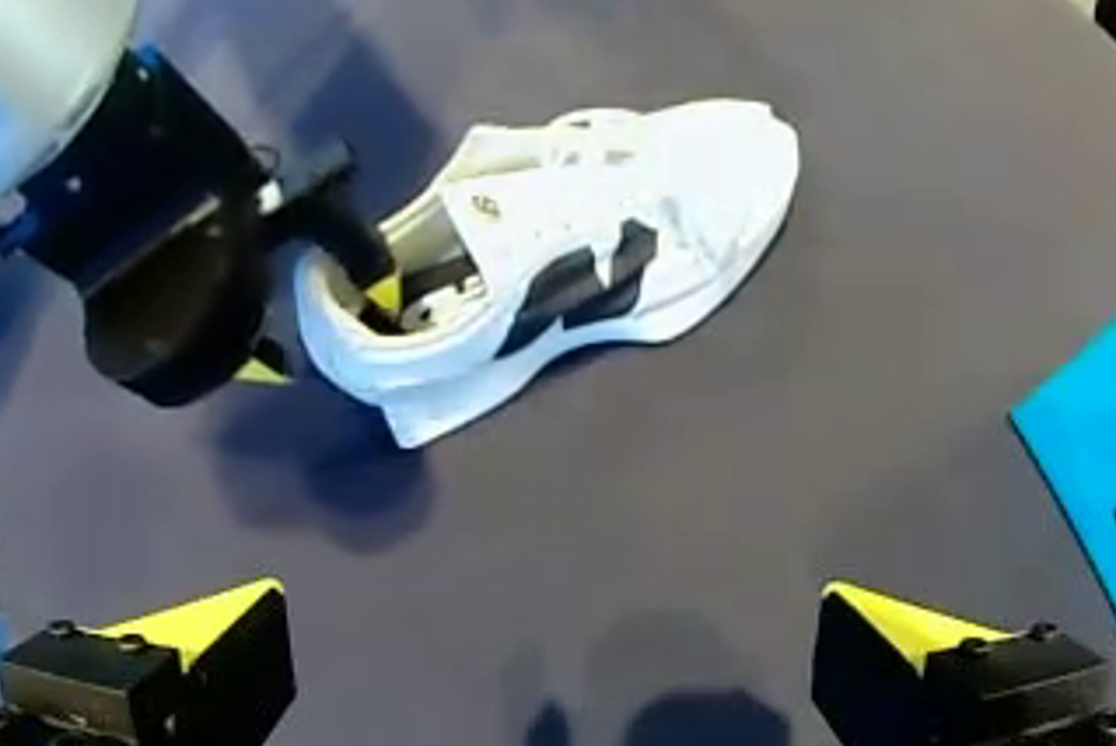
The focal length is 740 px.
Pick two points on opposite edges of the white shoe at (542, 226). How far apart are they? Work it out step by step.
True span ≈ 12.7 cm
Opposite edges: (500, 126), (594, 349)
Span in the image = √((594 - 500)² + (349 - 126)²) = 242 px
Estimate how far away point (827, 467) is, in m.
0.366
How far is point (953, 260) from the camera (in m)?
0.404
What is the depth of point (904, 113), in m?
0.453
